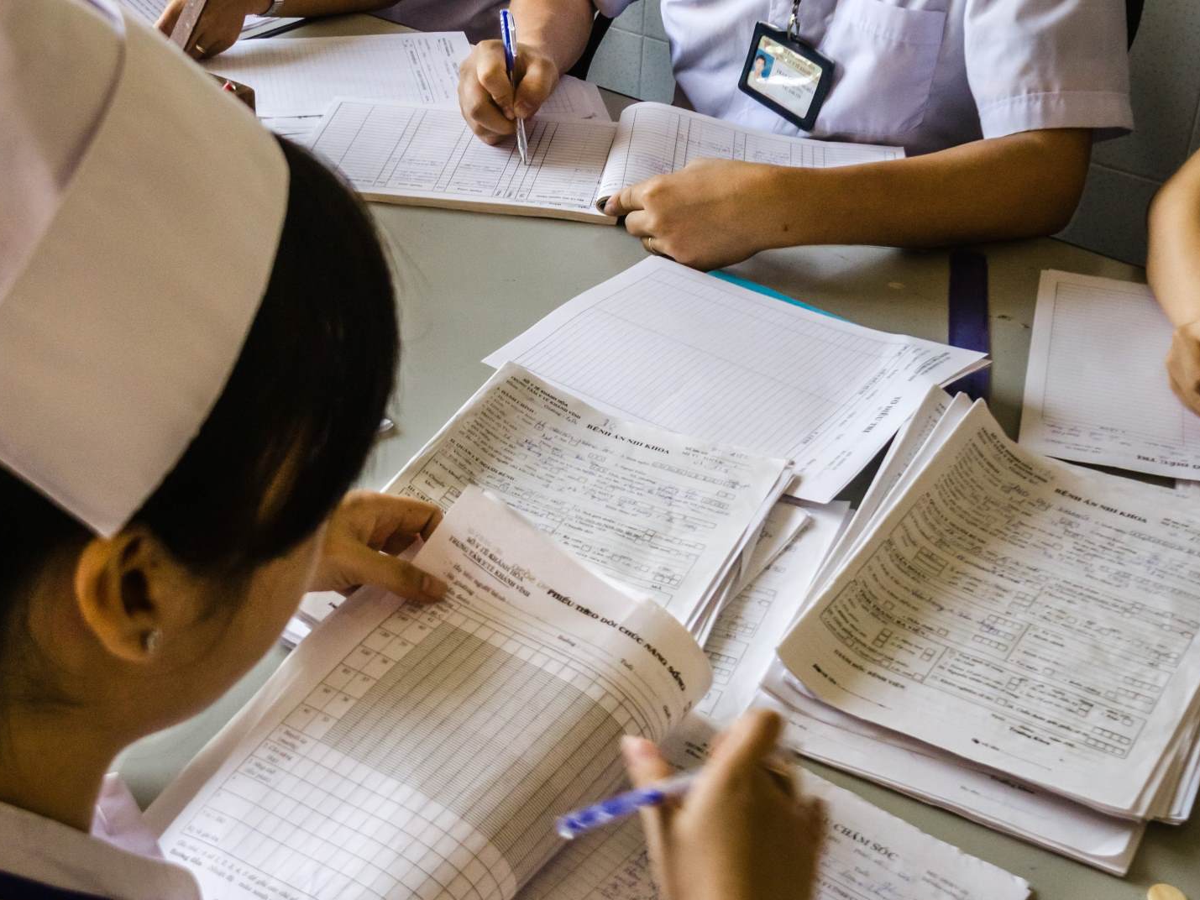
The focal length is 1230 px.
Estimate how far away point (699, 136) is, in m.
1.396
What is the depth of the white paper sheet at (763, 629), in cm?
86.1
